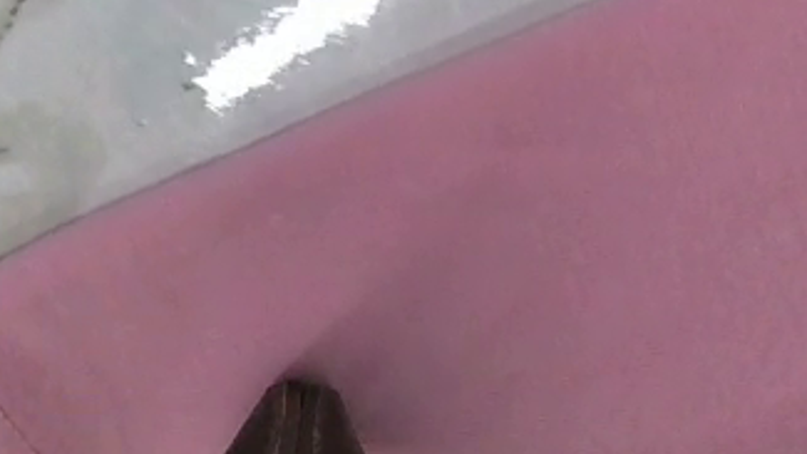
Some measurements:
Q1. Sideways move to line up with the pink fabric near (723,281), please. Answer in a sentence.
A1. I need to move sideways to line up with the pink fabric near (723,281), and the move is 5.6 centimeters right.

